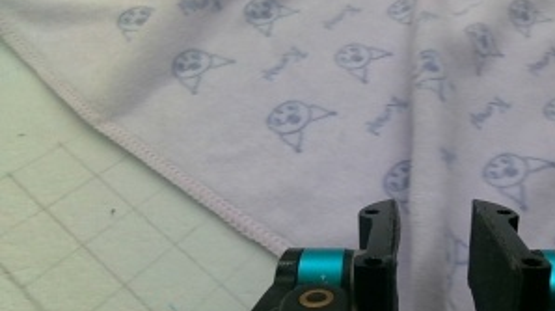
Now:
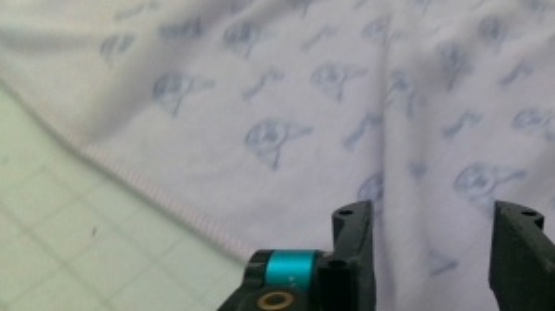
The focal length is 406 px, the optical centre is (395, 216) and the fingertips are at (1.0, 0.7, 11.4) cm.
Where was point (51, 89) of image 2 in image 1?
[67, 62]
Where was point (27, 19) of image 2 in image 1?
out of view
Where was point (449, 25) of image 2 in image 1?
[479, 5]
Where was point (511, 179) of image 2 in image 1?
[542, 170]
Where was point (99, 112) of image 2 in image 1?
[117, 88]
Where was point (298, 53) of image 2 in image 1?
[321, 31]
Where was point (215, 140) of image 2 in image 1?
[235, 120]
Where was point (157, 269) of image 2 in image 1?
[177, 252]
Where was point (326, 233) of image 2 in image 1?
[352, 225]
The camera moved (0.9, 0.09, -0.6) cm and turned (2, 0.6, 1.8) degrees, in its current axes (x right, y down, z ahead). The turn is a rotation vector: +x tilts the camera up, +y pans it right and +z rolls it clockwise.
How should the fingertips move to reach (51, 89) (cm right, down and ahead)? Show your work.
Same point in image 1: (67, 62)
Lens distortion: small
With the camera's turn undone = (67, 62) rotated by (-2, -0.6, -1.8) degrees = (59, 87)
Disparity in x = 59 - 51 = 8 px, too small to triangulate
Depth ~ 19.2 cm
Right of the camera ~ -16.5 cm
Down from the camera ~ -6.1 cm
Offset = (right, down, depth) - fingertips = (-16.5, -6.1, 19.2) - (1.0, 0.7, 11.4) = (-17.5, -6.8, 7.8) cm
Between the fingers? no
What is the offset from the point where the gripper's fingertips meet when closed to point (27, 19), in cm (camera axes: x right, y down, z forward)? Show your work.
Same point in image 1: out of view, so can't triangulate
Depth ~ 22.3 cm
Right of the camera ~ -20.4 cm
Down from the camera ~ -10.9 cm
Offset = (right, down, depth) - fingertips = (-20.4, -10.9, 22.3) - (1.0, 0.7, 11.4) = (-21.4, -11.6, 10.9) cm
Between the fingers? no
